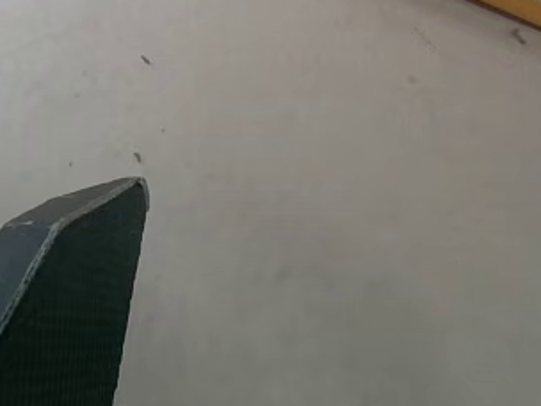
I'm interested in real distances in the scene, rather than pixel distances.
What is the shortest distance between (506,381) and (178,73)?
0.13 metres

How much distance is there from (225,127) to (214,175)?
0.72 inches

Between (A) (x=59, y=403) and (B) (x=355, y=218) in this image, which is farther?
(B) (x=355, y=218)

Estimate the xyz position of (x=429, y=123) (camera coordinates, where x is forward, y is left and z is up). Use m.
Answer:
(0.215, -0.050, 0.025)

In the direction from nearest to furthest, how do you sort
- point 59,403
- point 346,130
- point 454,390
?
point 59,403 < point 454,390 < point 346,130

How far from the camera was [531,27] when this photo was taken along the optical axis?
0.815ft

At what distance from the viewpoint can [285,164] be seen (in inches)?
7.82

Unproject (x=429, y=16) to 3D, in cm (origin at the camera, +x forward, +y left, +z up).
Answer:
(24.5, -5.7, 6.7)

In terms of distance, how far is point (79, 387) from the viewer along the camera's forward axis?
0.259 feet

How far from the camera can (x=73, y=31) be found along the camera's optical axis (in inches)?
8.68

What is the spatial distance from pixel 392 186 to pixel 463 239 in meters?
0.03

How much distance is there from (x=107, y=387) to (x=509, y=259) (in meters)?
0.13

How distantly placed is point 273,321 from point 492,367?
53 millimetres

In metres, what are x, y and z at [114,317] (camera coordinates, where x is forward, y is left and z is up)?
(0.090, 0.019, -0.014)

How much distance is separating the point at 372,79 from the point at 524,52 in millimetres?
61

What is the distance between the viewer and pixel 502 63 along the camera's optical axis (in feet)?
0.77

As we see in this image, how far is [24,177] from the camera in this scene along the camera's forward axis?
0.612ft

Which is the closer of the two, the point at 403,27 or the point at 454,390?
the point at 454,390

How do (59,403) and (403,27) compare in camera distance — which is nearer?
(59,403)

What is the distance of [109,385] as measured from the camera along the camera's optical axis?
0.289ft

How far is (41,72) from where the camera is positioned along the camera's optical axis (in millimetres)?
209

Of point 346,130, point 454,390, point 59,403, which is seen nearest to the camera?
point 59,403

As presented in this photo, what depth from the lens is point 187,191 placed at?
7.46 inches
